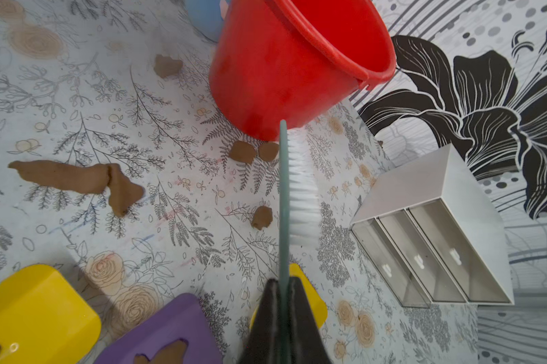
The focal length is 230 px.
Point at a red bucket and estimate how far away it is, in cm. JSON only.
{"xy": [305, 47], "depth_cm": 20.3}
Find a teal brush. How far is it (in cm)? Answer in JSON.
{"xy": [298, 188], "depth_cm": 11.5}
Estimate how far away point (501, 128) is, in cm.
45.2
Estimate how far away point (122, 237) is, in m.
0.208
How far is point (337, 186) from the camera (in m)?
0.407
